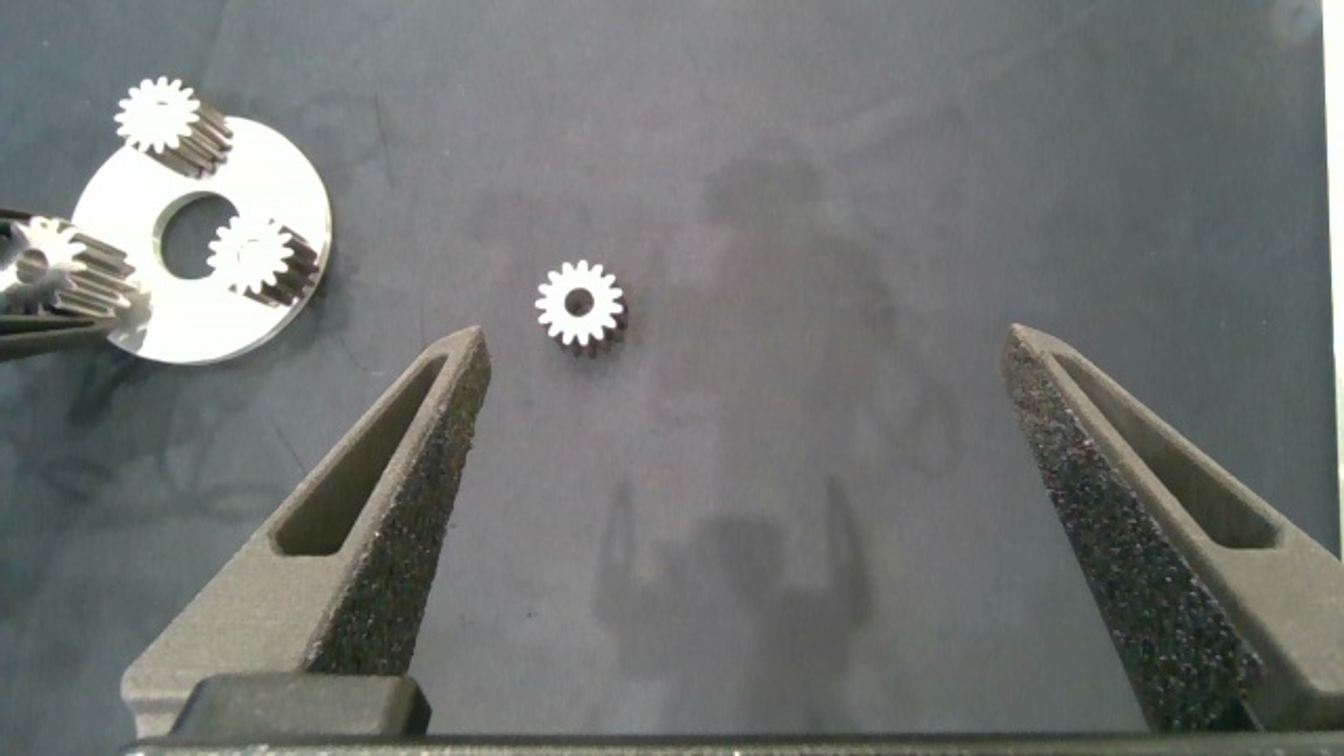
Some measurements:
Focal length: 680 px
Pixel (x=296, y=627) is 27 cm above the table.
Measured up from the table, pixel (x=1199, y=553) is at 26 cm.
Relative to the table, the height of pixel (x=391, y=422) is 24 cm.
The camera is 34 cm above the table.
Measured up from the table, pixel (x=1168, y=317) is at 0 cm.
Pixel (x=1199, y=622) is 26 cm above the table.
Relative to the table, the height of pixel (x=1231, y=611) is 26 cm.
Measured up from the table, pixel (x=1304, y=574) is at 26 cm.
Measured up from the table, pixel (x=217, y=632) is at 27 cm.
